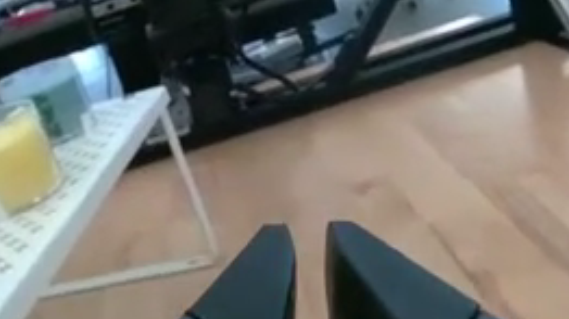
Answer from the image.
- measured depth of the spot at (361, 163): 61.0cm
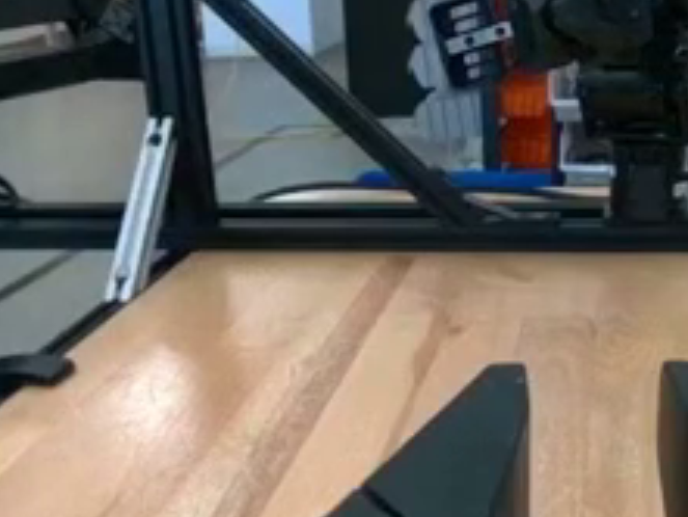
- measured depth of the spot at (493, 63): 61.5cm
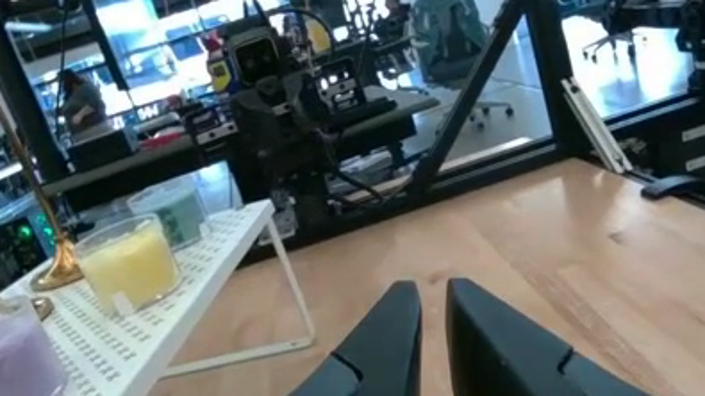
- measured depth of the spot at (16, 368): 24.6cm
